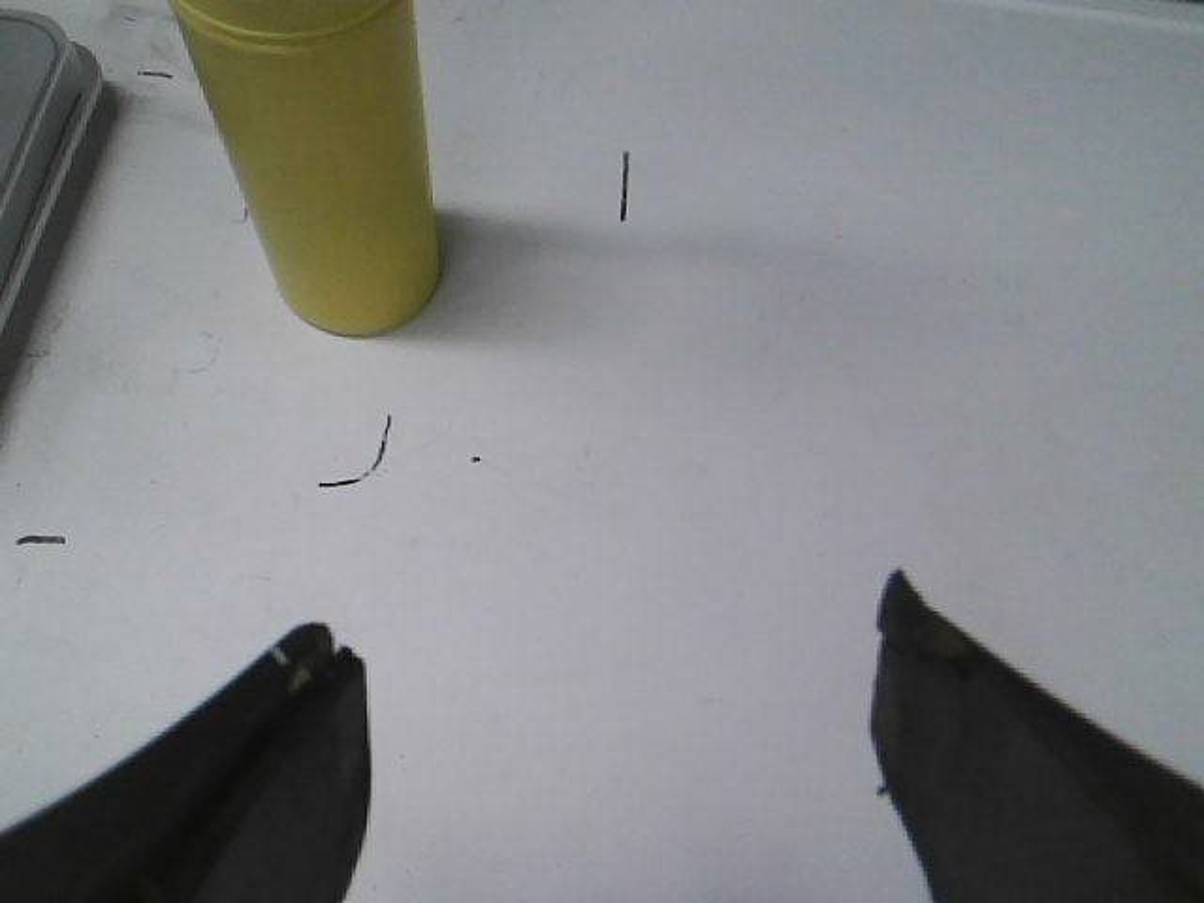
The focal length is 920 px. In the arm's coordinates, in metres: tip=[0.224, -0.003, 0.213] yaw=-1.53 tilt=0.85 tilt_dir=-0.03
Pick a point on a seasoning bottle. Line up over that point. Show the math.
Seasoning bottle: at (333, 162)
Spot straight below the gripper: (571, 827)
Offset right in the picture ~ -0.074 m
Offset up in the picture ~ 0.175 m
Picture right, in the arm's axes = (cos(yaw), sin(yaw)) = (cos(-1.53), sin(-1.53)) = (0.041, -0.999)
Picture up, in the arm's axes = (-sin(yaw), cos(yaw)) = (0.999, 0.041)
Move = offset right * picture right + offset up * picture up = -0.074 * (0.041, -0.999) + 0.175 * (0.999, 0.041) = (0.172, 0.081) m
New position = tip + move = (0.224, -0.003) + (0.172, 0.081) = (0.396, 0.078) m
Distance to move = sqrt(0.172**2 + 0.081**2) = 0.190 m
Already lined up (within 0.02 m)? 0.190 >= 0.02, so no
